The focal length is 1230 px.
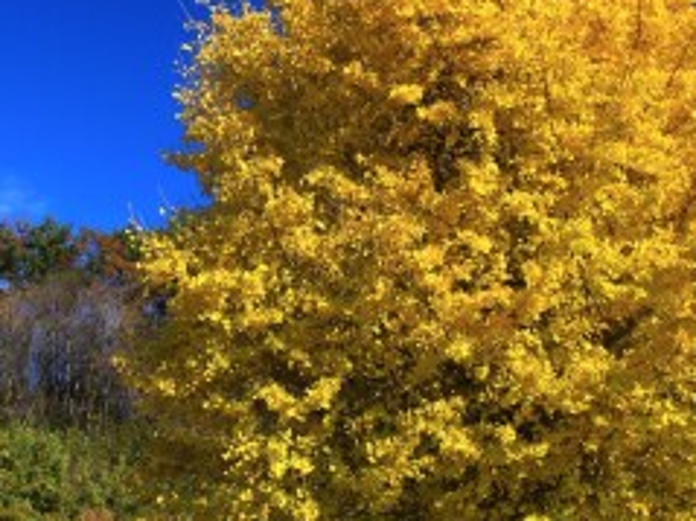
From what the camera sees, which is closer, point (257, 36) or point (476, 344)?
point (476, 344)

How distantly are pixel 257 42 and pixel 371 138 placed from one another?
1.78 meters

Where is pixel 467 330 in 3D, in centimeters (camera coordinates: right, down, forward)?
(111, 65, 1153)

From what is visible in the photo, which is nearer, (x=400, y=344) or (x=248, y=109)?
(x=400, y=344)

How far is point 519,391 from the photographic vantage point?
1117 cm

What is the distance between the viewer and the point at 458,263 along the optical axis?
1181cm

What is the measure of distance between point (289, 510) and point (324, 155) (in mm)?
3900

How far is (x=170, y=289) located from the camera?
13590 mm

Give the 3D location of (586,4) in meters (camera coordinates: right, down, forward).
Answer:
(2.52, -2.72, 13.17)

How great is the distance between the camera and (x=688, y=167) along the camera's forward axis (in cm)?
1295

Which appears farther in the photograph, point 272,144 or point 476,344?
point 272,144

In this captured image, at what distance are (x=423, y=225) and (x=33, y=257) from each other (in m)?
45.4

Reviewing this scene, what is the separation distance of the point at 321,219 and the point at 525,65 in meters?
2.53

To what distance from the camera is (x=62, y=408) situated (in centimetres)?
4666

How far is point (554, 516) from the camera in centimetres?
1140

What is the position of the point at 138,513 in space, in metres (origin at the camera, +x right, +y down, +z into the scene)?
(-6.05, 7.30, 35.05)

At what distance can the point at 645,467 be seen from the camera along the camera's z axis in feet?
38.8

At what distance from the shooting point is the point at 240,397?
1237 cm

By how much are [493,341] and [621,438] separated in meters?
1.50

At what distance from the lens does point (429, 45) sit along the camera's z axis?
1266cm

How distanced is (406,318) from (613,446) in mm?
2285
